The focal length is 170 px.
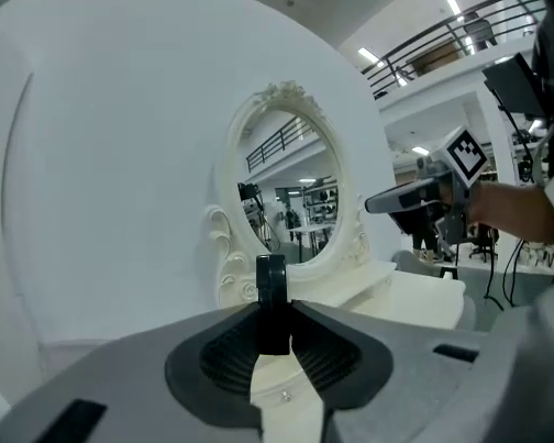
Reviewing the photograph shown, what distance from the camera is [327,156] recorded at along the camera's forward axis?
67.6 centimetres

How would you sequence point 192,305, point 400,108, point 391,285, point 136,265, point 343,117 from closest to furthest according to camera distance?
point 136,265, point 192,305, point 391,285, point 343,117, point 400,108

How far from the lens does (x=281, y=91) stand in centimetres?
47.8

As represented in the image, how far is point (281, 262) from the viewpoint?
0.111 metres

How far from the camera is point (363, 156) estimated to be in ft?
2.531

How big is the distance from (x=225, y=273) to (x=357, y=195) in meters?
0.598

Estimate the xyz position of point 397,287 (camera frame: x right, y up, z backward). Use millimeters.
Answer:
(508, -276, -585)

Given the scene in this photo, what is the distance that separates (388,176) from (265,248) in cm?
92.0

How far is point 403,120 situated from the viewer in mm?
2527

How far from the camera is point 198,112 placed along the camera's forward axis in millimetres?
430

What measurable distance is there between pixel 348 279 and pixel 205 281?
513 millimetres

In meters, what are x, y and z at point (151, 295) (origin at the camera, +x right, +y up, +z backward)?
(-0.343, -0.202, -0.363)

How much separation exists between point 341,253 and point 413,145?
4.946 metres

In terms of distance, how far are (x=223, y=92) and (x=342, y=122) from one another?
55.7 centimetres

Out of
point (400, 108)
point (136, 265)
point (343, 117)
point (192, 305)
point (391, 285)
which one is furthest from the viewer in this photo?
point (400, 108)

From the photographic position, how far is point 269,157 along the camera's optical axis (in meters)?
0.537

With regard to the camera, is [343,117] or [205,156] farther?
[343,117]

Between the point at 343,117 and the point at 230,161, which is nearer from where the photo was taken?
the point at 230,161

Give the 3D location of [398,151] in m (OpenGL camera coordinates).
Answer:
(3.299, 1.915, -3.759)

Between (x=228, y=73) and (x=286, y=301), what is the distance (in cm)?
71.7

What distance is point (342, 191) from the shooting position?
675mm

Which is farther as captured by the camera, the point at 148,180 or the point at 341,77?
the point at 341,77

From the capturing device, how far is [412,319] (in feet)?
1.268
